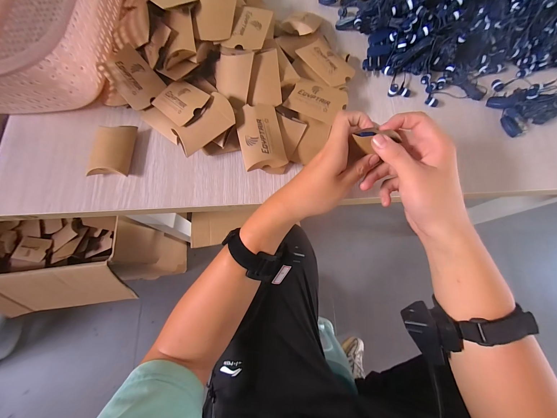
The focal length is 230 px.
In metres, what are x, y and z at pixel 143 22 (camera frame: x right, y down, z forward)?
(-0.190, -0.263, 0.333)

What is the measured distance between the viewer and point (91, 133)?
1.134ft

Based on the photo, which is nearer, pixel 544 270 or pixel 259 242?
pixel 259 242

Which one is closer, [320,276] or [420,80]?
[420,80]

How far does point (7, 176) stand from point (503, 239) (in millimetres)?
1475

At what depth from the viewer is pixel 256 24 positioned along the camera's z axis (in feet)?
1.08

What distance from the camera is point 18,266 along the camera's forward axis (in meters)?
0.60

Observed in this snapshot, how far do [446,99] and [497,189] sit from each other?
154mm

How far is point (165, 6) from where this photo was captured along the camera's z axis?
0.32 m

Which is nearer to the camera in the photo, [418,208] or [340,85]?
[418,208]

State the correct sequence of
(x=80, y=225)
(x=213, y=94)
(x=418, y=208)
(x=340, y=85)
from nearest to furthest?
(x=418, y=208) → (x=213, y=94) → (x=340, y=85) → (x=80, y=225)

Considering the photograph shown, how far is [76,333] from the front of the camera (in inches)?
38.51

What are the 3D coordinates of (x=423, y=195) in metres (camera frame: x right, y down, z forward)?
(0.142, -0.013, 0.230)

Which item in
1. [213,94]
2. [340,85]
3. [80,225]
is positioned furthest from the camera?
[80,225]

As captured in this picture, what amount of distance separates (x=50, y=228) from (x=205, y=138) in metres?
0.61

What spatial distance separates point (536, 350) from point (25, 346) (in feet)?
5.40

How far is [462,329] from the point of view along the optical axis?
249 mm

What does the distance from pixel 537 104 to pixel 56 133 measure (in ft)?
2.30

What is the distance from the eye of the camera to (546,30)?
13.40 inches

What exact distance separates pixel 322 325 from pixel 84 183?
0.80 metres

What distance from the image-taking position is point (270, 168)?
32.1cm

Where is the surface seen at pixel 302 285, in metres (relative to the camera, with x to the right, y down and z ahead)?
(0.044, 0.140, 0.428)

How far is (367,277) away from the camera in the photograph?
1.00 m
